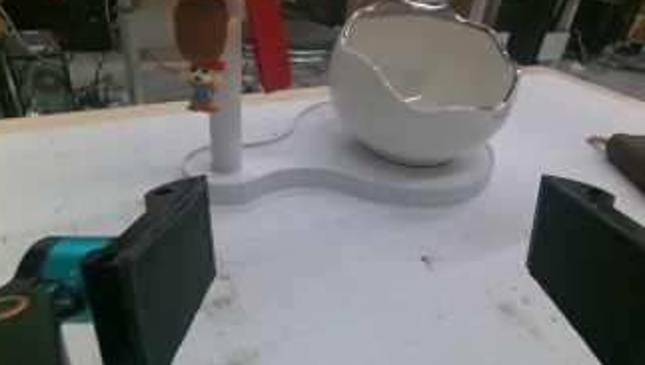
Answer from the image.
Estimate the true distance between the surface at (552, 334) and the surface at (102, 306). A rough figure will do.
It comes to 22 centimetres.
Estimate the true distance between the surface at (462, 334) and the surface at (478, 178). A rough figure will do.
It comes to 15 centimetres.
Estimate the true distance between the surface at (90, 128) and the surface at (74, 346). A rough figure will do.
It comes to 22 centimetres.
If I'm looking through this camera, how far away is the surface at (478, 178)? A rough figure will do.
Depth: 32 centimetres.
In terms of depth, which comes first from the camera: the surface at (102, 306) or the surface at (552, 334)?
The surface at (102, 306) is nearer.
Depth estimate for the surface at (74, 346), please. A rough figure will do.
The surface at (74, 346) sits about 18 centimetres away.
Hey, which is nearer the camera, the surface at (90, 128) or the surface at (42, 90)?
The surface at (90, 128), by the look of it.
